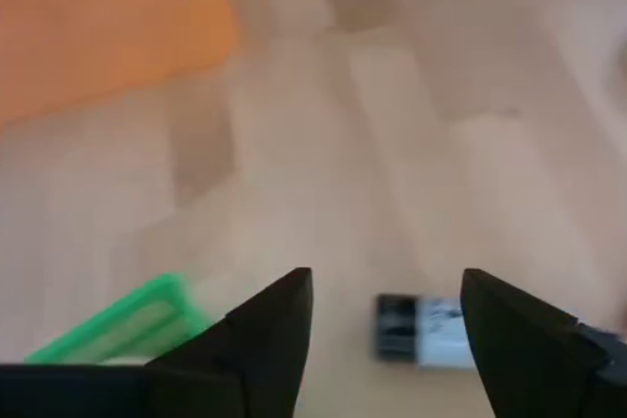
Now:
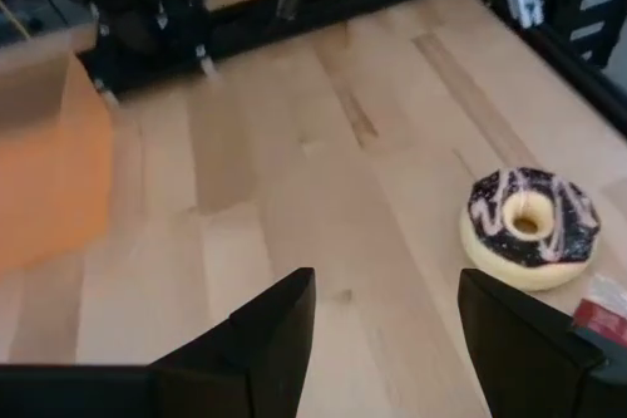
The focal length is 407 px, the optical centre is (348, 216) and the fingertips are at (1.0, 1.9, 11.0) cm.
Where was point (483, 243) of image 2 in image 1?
out of view
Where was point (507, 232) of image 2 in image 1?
out of view
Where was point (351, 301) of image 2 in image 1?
[515, 115]
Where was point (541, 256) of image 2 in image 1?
out of view
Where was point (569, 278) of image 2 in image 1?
out of view
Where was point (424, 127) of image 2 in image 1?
out of view
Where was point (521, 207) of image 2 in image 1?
out of view
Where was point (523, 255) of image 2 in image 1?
out of view
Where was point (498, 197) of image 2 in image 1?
out of view
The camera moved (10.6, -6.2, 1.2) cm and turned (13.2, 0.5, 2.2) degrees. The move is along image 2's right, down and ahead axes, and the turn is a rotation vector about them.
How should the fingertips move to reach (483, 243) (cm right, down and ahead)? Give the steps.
Same point in image 1: out of view, so can't triangulate
Estimated depth ≈ 24.5 cm
Right of the camera = (x − centre x) × depth / focal length = (483 − 348) × 24.5 / 407 = 8.1 cm
Down from the camera = (y − centre y) × depth / focal length = (243 − 216) × 24.5 / 407 = 1.6 cm
Offset = (right, down, depth) − fingertips = (8.1, 1.6, 24.5) − (1.0, 1.9, 11.0) = (7.1, -0.3, 13.5) cm
If I closed now, would that point be between the fingertips? no
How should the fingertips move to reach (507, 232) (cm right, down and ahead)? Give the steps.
Same point in image 1: out of view, so can't triangulate
Estimated depth ≈ 24.4 cm
Right of the camera = (x − centre x) × depth / focal length = (507 − 348) × 24.4 / 407 = 9.5 cm
Down from the camera = (y − centre y) × depth / focal length = (232 − 216) × 24.4 / 407 = 1.0 cm
Offset = (right, down, depth) − fingertips = (9.5, 1.0, 24.4) − (1.0, 1.9, 11.0) = (8.5, -0.9, 13.4) cm
If I closed now, would that point be between the fingertips? no
